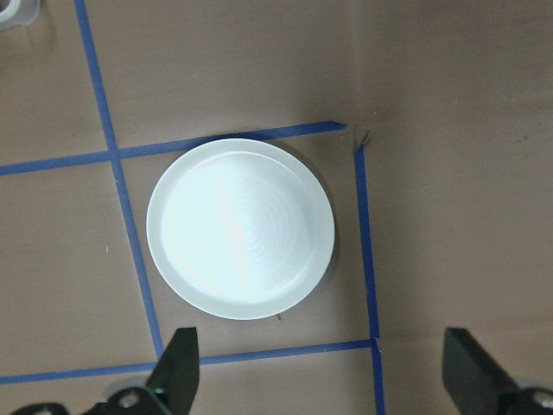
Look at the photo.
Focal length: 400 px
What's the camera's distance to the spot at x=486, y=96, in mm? 328 mm
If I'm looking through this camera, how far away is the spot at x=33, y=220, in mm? 362 mm
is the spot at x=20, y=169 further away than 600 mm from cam No
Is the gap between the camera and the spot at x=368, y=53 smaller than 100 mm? No
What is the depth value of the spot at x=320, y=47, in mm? 326 mm
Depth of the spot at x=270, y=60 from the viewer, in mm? 329 mm
